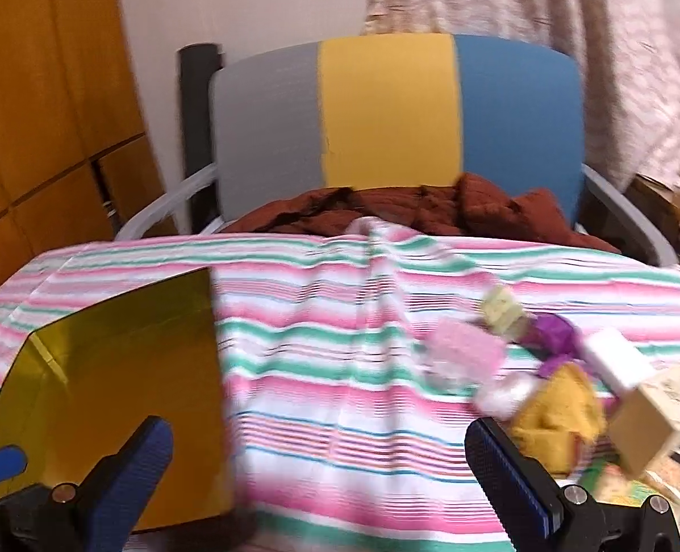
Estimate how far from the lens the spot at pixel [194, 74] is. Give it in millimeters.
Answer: 1023 millimeters
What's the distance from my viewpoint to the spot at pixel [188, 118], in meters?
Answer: 1.098 meters
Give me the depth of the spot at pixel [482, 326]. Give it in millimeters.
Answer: 283 millimeters
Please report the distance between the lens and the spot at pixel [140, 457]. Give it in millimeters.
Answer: 76 millimeters
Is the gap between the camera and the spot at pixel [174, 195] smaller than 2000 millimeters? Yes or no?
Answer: yes
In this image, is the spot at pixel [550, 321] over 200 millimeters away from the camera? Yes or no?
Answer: yes
